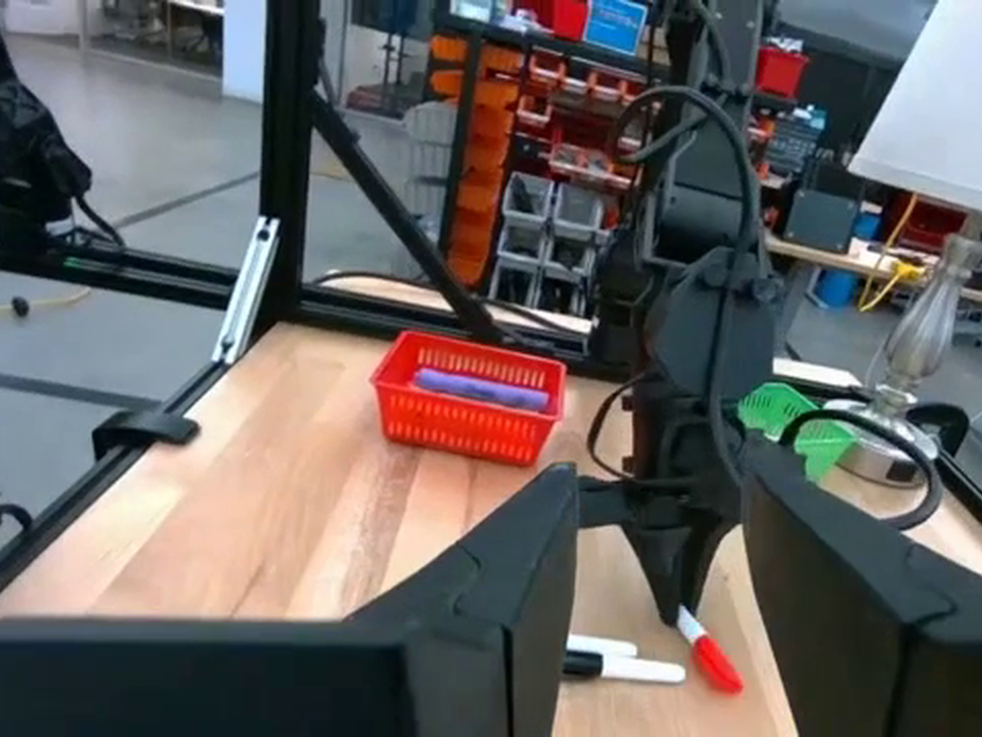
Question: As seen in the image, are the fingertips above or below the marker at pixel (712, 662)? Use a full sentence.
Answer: The fingertips appear above the marker at pixel (712, 662) in the image.

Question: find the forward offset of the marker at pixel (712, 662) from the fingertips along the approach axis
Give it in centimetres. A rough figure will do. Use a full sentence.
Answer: For the fingertips to be even with the marker at pixel (712, 662), the arm must advance 21 cm.

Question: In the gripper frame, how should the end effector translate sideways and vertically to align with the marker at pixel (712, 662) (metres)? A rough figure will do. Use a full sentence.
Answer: The alignment correction needed for the marker at pixel (712, 662) in the gripper frame is 0.06 m to the right and 0.25 m down.

